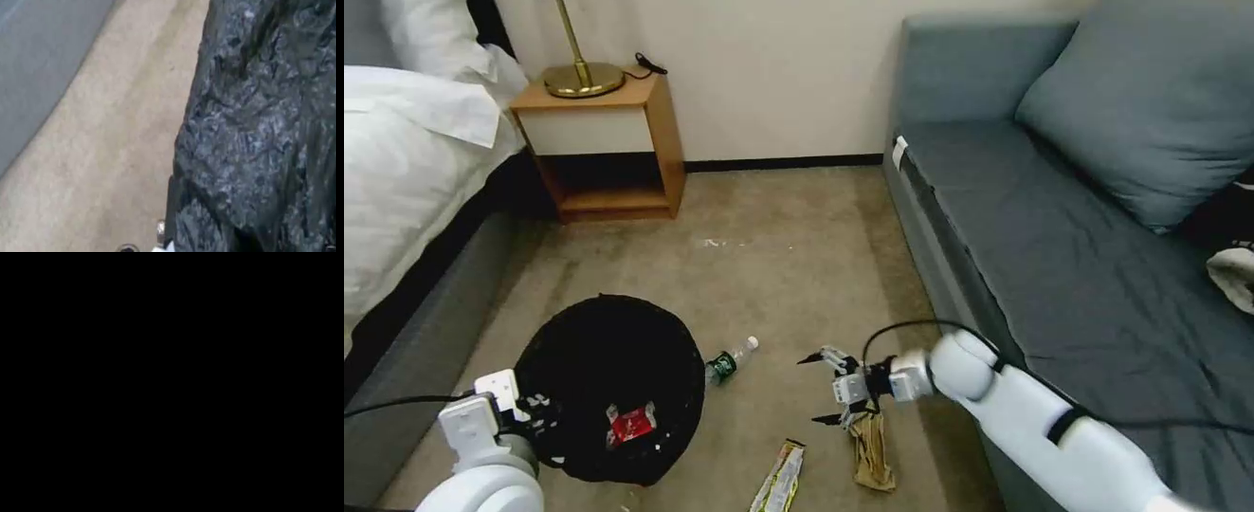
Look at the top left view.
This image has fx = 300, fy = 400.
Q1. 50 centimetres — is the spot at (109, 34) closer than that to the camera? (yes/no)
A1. no

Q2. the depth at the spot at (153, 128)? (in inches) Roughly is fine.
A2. 23

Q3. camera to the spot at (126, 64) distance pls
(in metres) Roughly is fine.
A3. 0.67

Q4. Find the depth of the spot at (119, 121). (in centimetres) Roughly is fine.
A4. 60

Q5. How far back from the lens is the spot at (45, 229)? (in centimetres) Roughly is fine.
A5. 51

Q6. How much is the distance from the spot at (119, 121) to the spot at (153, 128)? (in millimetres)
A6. 70

